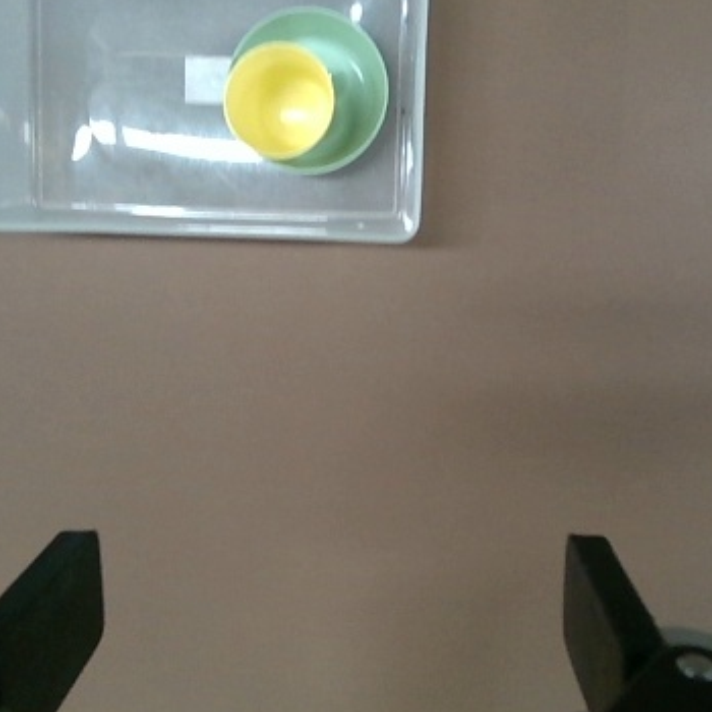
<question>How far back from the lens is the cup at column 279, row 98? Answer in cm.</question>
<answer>It's 54.5 centimetres away.</answer>
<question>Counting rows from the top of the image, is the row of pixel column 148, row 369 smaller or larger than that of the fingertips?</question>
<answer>The row number is smaller for pixel column 148, row 369.</answer>
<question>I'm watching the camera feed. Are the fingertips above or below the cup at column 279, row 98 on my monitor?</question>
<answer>In the 2D image, the fingertips are below the cup at column 279, row 98.</answer>
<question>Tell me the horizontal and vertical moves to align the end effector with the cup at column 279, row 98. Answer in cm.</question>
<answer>Move the gripper 6.2 centimetres to the left and 15.7 centimetres up.</answer>
